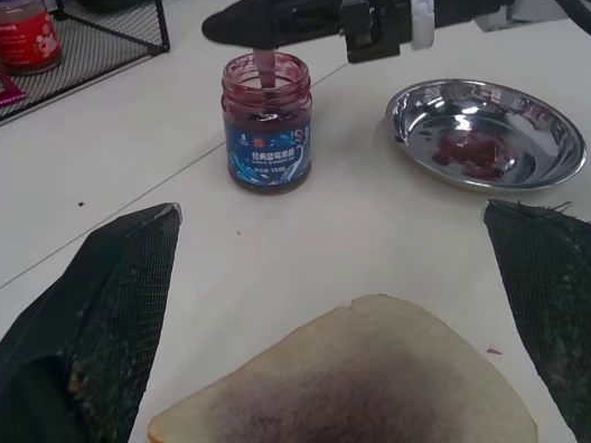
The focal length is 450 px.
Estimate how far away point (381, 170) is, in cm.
31.5
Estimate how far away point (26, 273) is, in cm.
24.4
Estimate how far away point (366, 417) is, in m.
0.18
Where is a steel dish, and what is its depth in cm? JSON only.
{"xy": [487, 133], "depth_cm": 34.5}
